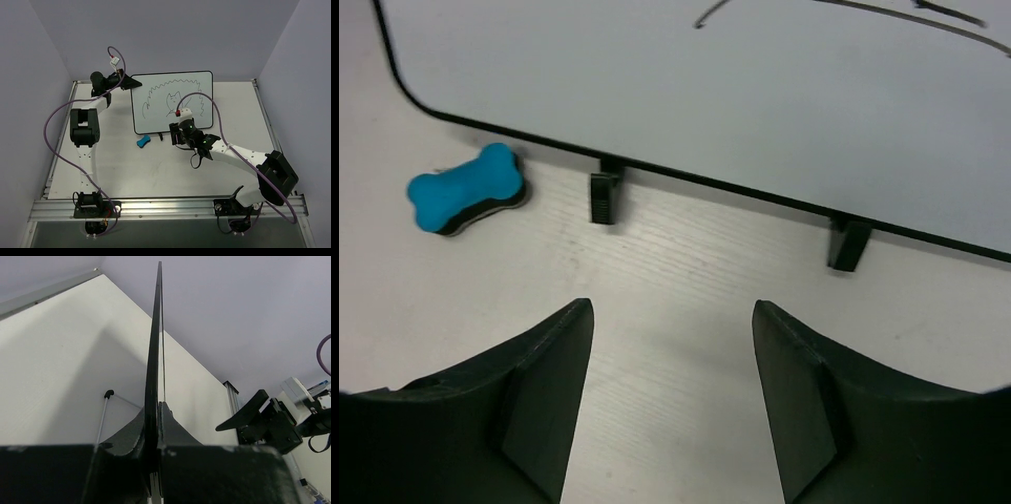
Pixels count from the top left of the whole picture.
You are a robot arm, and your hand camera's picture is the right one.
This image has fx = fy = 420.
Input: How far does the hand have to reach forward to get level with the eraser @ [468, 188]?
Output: 0.114m.
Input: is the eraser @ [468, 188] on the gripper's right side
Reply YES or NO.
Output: NO.
